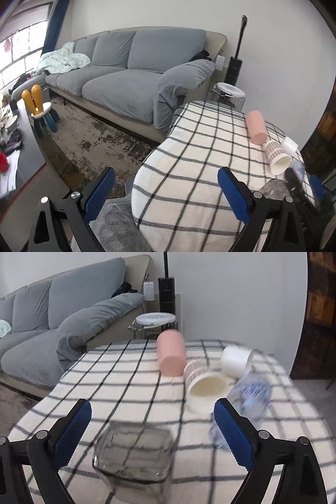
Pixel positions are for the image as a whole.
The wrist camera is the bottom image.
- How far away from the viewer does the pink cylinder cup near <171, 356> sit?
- 0.328 meters
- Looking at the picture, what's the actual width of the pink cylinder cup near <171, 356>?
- 0.065 meters
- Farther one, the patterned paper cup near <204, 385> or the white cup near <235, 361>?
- The white cup
